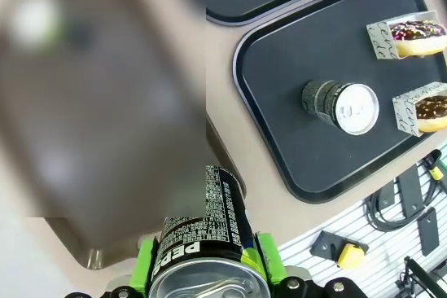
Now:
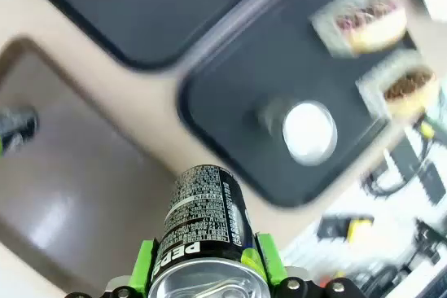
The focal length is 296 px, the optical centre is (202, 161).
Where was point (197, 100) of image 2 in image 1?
[252, 64]
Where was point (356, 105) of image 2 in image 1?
[388, 118]
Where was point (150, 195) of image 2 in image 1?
[177, 143]
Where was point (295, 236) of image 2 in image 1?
[301, 231]
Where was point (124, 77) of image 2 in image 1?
[191, 21]
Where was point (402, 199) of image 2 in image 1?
[398, 238]
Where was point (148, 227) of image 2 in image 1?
[163, 178]
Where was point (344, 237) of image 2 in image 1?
[336, 260]
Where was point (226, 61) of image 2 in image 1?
[288, 38]
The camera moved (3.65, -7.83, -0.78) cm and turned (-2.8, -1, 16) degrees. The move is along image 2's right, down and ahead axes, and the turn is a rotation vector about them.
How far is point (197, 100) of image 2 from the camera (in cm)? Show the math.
In image 1: (252, 64)
Lens distortion: too large to triangulate
Estimated depth ≈ 35.6 cm
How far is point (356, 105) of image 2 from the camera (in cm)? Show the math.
In image 1: (388, 118)
Lens distortion: too large to triangulate
Estimated depth ≈ 37.8 cm
